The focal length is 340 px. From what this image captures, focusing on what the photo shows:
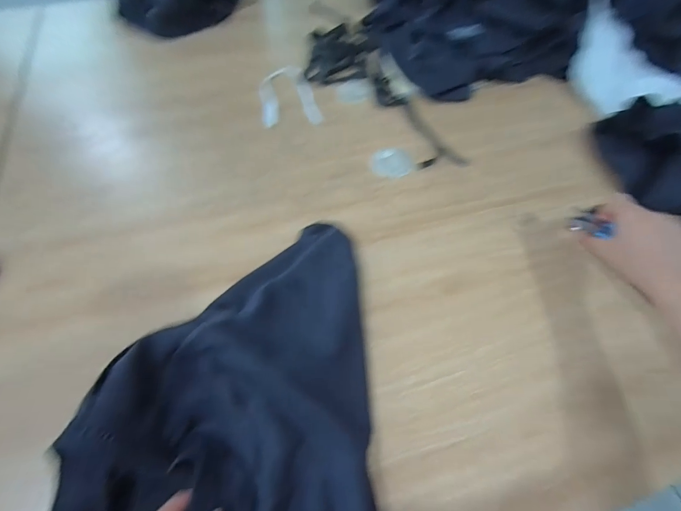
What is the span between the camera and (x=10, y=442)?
1.266ft

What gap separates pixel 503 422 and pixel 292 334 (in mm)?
247

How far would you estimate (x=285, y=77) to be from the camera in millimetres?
654

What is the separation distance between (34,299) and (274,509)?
40.4cm

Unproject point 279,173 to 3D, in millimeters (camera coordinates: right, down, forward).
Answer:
(-95, -129, 532)

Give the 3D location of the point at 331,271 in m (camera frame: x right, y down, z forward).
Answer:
(-0.011, 0.021, 0.434)

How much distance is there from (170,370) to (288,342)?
0.12 metres

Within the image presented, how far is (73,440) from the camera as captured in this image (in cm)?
31.6

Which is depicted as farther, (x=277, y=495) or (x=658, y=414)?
(x=658, y=414)

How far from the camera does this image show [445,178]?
21.31 inches

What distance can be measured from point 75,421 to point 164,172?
0.36m

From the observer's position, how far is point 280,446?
1.073ft

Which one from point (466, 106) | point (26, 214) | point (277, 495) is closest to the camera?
point (277, 495)

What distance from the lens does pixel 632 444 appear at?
356 millimetres

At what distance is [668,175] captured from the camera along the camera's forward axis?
50.2 centimetres

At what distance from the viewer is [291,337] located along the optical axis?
0.37 meters

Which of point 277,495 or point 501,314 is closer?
point 277,495

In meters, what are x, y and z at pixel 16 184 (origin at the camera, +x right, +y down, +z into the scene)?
(-0.469, -0.102, 0.494)

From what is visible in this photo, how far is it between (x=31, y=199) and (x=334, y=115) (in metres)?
0.48

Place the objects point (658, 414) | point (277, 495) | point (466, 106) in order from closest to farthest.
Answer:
point (277, 495)
point (658, 414)
point (466, 106)

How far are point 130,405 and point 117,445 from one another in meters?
0.03

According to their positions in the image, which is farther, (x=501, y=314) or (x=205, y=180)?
(x=205, y=180)

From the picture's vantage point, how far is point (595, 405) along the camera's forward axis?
0.37 meters
